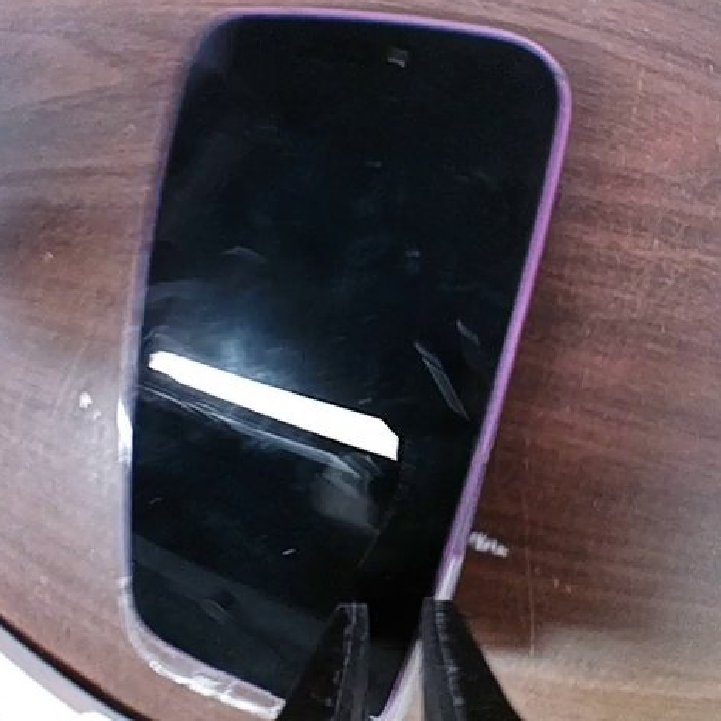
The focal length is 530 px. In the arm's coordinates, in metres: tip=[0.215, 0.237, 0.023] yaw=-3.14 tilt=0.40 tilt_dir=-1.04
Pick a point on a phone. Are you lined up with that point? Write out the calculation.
Phone: at (359, 178)
Spot straight below the gripper: (408, 592)
Gap right in the image ≈ -0.008 m
Gap up in the image ≈ 0.087 m
Image right, in the arm's axes = (cos(yaw), sin(yaw)) = (cos(-3.14), sin(-3.14)) = (-1.000, -0.002)
Image up, in the arm's axes = (-sin(yaw), cos(yaw)) = (0.002, -1.000)
Move = gap right × image right + gap up × image up = -0.008 × (-1.000, -0.002) + 0.087 × (0.002, -1.000) = (0.008, -0.087) m
New position = tip + move = (0.215, 0.237) + (0.008, -0.087) = (0.223, 0.150) m
Length of the move = √(0.008² + (-0.087)²) = 0.087 m
Lined up (within 0.02 m)? 0.087 ≥ 0.02, so no
